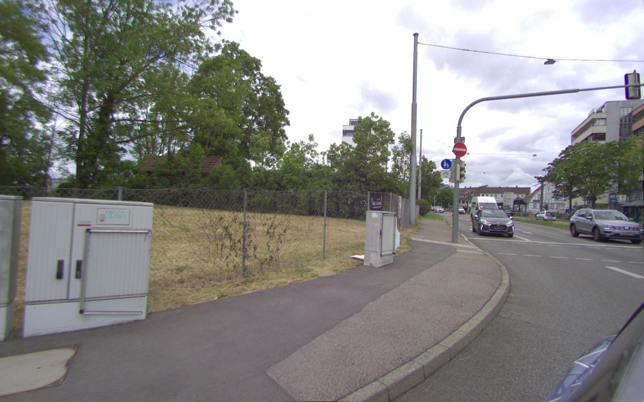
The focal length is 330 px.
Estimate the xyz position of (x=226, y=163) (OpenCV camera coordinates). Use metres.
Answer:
(-7.69, -2.76, 28.13)

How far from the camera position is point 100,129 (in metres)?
17.2

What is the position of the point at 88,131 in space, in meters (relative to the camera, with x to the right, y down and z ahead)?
(-11.84, -3.25, 17.15)

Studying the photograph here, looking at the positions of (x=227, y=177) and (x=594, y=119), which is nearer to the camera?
(x=227, y=177)

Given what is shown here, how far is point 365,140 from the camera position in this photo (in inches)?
786

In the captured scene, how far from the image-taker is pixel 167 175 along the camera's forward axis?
2464 cm

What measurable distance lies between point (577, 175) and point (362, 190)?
50126 mm

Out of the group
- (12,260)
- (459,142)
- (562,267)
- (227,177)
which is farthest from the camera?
(227,177)

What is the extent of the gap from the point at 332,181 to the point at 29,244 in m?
16.9

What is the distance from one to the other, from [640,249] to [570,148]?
52995mm

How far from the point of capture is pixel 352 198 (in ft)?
63.8

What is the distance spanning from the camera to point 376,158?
797 inches

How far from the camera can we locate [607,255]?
1085 cm

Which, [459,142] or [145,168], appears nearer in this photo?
[459,142]

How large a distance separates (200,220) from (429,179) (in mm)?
43242

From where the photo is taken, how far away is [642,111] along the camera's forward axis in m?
69.6

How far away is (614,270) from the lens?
8184mm

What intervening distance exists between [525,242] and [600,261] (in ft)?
16.5

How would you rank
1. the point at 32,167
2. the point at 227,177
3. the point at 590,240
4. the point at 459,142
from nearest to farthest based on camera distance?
1. the point at 459,142
2. the point at 590,240
3. the point at 227,177
4. the point at 32,167

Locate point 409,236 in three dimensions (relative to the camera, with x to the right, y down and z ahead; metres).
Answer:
(3.60, 1.48, 13.13)

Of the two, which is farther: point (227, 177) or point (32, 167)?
point (32, 167)

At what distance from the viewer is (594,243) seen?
14.9 m

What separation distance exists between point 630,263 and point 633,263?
21 cm
